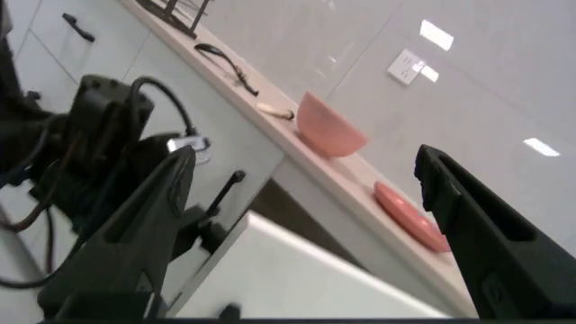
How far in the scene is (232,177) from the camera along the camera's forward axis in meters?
0.485

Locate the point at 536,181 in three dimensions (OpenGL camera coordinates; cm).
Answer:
(70.4, -5.6, -82.1)

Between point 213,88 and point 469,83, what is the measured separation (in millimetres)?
778

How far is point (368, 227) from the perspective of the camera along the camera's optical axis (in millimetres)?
412

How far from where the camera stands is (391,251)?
15.77 inches

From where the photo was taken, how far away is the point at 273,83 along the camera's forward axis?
44.60 inches

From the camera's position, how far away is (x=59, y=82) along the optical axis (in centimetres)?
71.3

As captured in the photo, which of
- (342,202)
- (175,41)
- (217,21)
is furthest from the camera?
(217,21)

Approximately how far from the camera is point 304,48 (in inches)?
42.63

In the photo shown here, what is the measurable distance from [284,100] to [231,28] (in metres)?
0.474

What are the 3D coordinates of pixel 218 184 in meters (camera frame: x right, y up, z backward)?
(-0.120, -0.041, -0.516)

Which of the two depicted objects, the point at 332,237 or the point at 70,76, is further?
the point at 70,76

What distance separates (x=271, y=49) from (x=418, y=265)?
3.189 ft

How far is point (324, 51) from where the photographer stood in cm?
105.4

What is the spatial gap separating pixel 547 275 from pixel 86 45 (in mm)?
849

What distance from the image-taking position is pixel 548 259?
68 millimetres

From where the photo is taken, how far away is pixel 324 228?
0.446m

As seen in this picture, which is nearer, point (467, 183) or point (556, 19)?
point (467, 183)

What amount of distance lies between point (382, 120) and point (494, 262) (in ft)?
3.127

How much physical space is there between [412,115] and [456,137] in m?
0.145

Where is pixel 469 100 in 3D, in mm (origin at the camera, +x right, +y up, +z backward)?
(551, 185, -882)

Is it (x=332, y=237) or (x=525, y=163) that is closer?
(x=332, y=237)

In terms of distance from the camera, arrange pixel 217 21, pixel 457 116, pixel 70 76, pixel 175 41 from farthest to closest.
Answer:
pixel 217 21 → pixel 457 116 → pixel 70 76 → pixel 175 41
